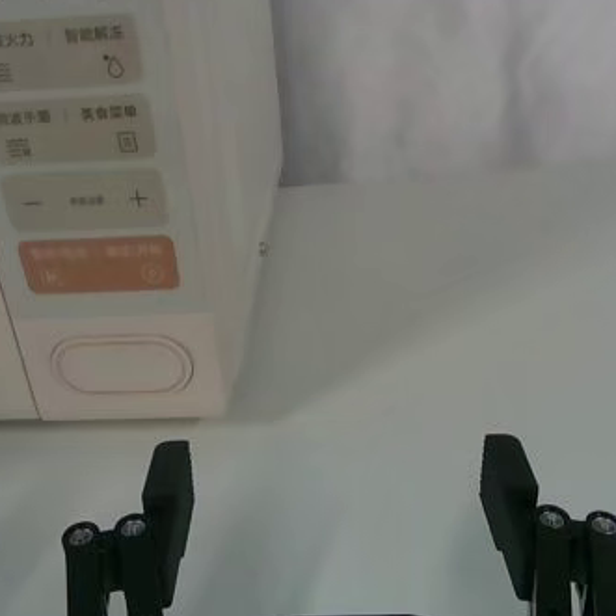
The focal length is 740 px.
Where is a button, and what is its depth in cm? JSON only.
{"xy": [121, 363], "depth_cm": 29.0}
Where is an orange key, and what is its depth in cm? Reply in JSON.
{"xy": [97, 265], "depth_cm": 27.0}
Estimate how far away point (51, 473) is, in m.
0.296
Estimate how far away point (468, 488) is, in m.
0.275
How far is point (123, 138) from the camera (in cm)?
24.8
